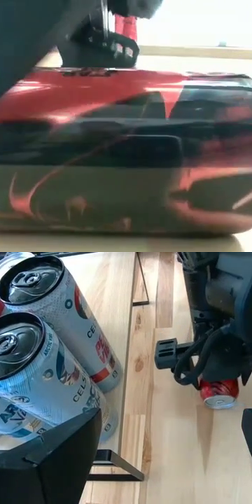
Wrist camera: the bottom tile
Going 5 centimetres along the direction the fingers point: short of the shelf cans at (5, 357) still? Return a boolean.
false
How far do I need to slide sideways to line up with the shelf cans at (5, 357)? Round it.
About 10 centimetres to the left.
